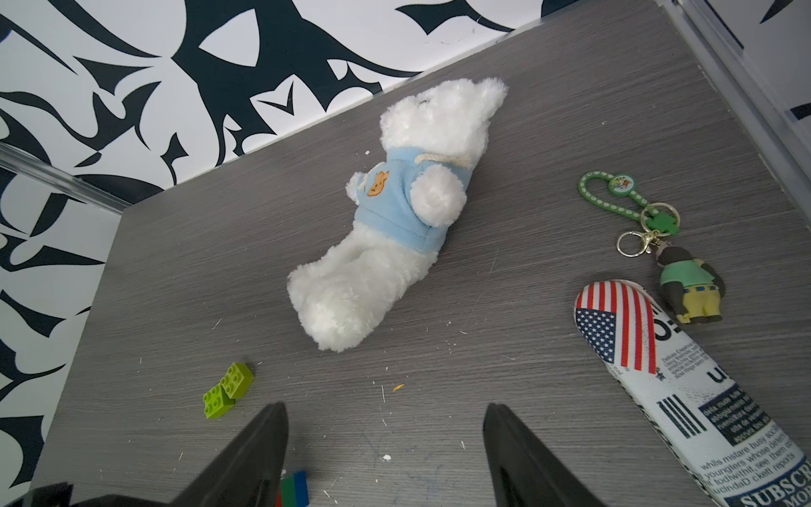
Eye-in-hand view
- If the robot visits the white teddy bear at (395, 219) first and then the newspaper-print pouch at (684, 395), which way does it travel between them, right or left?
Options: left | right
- right
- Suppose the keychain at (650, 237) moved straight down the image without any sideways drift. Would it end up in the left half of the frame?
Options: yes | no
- no
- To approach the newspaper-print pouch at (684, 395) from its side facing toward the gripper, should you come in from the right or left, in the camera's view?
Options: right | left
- left
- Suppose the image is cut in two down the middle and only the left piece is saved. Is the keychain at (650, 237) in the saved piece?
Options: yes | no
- no
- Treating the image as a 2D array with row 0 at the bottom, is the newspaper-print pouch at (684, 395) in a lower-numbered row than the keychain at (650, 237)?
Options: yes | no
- yes
